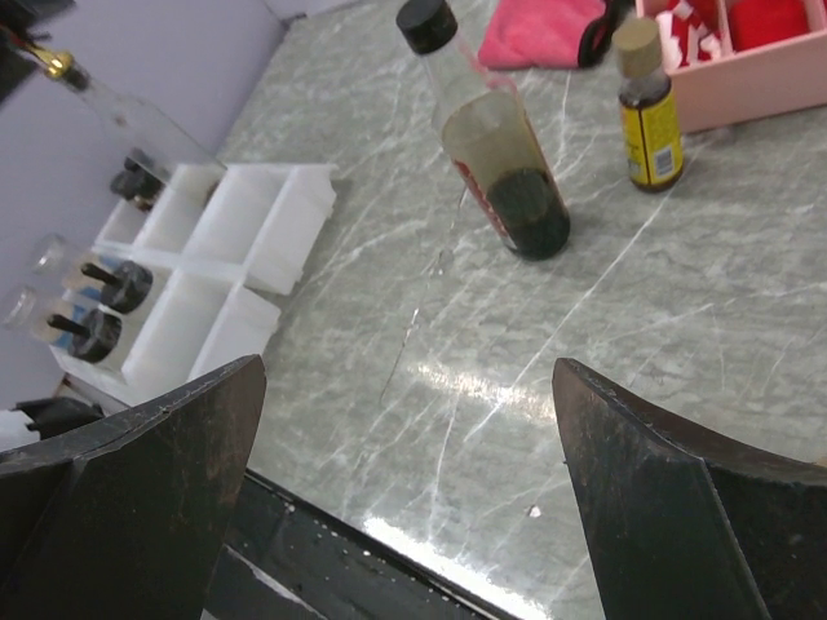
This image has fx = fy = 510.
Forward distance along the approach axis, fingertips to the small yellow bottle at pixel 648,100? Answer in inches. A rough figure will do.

11 in

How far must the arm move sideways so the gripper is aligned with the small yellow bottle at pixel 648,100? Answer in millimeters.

165 mm right

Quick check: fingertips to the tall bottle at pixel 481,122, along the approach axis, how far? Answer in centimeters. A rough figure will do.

23 cm

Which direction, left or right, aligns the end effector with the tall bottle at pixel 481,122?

right

